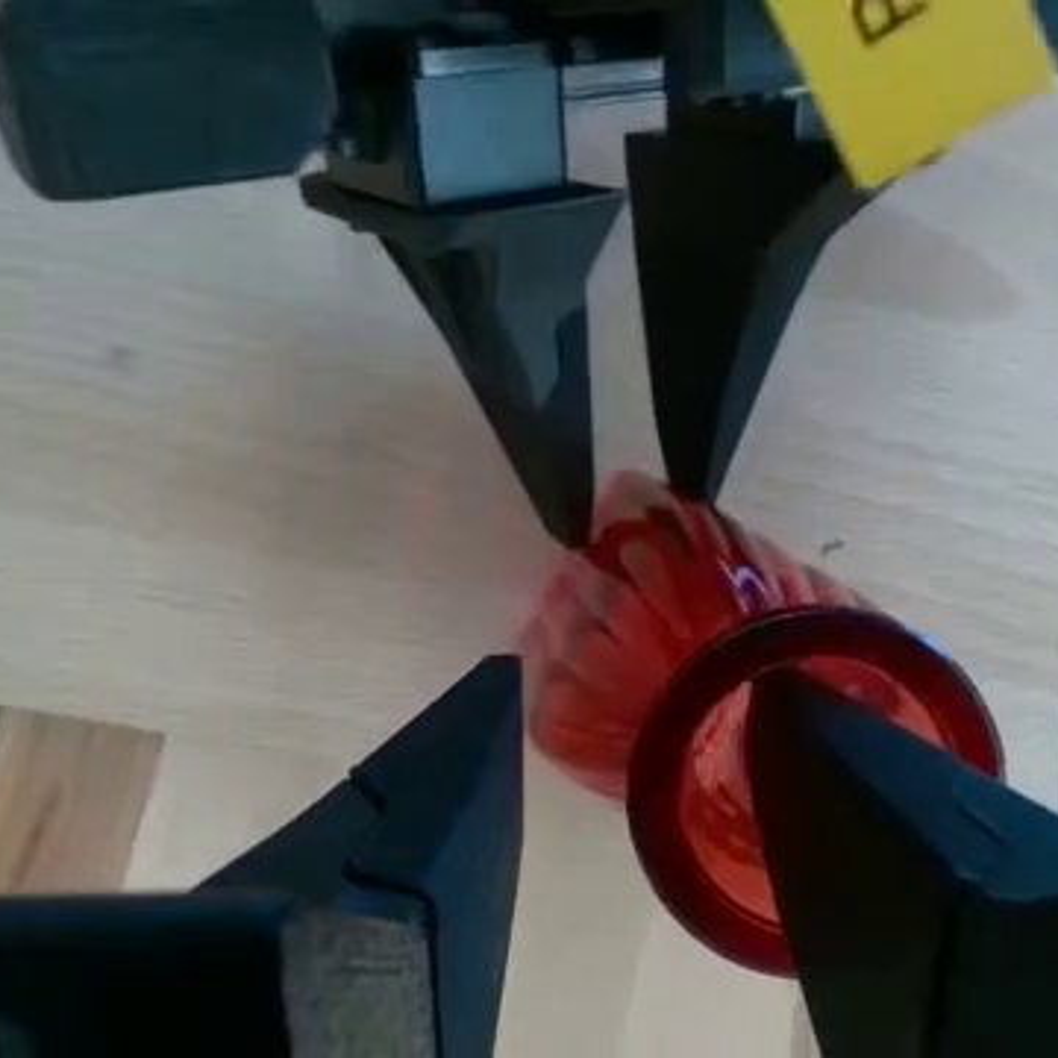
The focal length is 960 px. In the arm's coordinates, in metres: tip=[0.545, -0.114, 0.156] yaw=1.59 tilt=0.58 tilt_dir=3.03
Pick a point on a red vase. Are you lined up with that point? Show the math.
Red vase: pixel (683, 606)
Spot straight below the gripper: (551, 715)
Offset right in the picture ≈ 0.016 m
Offset up in the picture ≈ 0.017 m
Picture right, in the arm's axes = (cos(yaw), sin(yaw)) = (cos(1.59), sin(1.59)) = (-0.019, 1.000)
Picture up, in the arm's axes = (-sin(yaw), cos(yaw)) = (-1.000, -0.019)
Move = offset right * picture right + offset up * picture up = 0.016 * (-0.019, 1.000) + 0.017 * (-1.000, -0.019) = (-0.017, 0.016) m
Target = tip + move = (0.545, -0.114) + (-0.017, 0.016) = (0.528, -0.098) m
Length of the move = sqrt((-0.017)^2 + 0.016^2) = 0.023 m
Lined up (within 0.02 m)? 0.023 >= 0.02, so no
